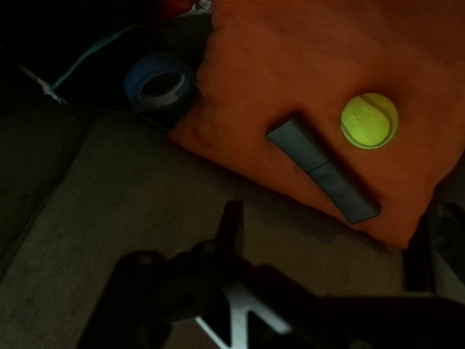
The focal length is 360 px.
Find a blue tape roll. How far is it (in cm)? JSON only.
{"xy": [137, 85], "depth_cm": 51.1}
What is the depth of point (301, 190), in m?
0.528
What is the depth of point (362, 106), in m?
0.386
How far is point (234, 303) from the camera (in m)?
0.096
